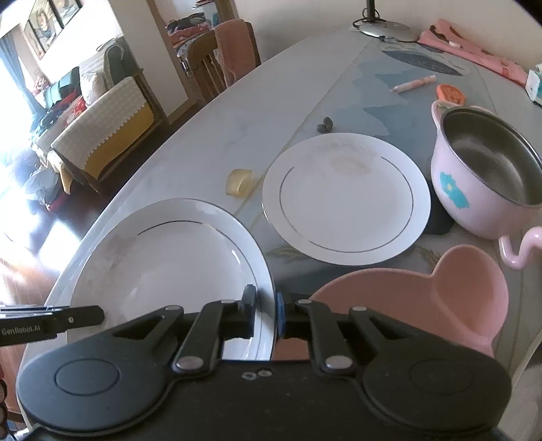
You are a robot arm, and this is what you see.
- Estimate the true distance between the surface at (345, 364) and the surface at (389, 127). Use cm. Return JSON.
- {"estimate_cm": 31.3}
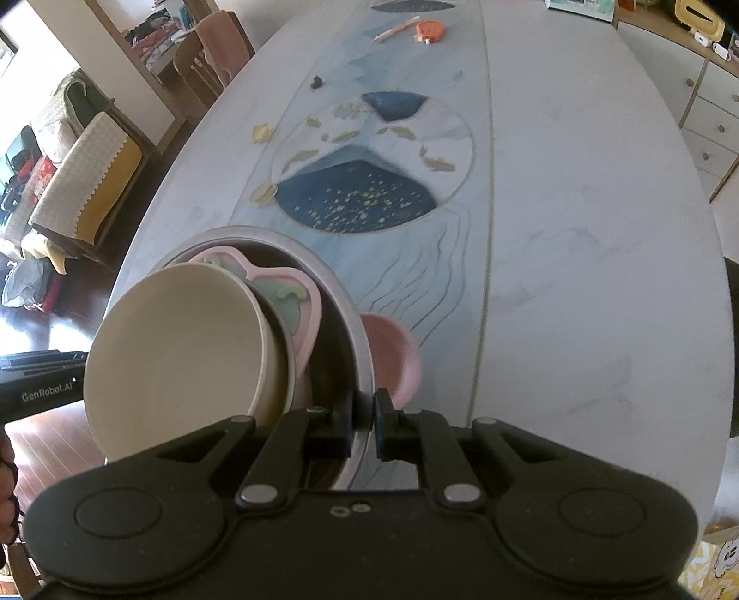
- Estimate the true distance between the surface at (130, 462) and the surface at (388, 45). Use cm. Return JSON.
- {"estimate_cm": 66.0}
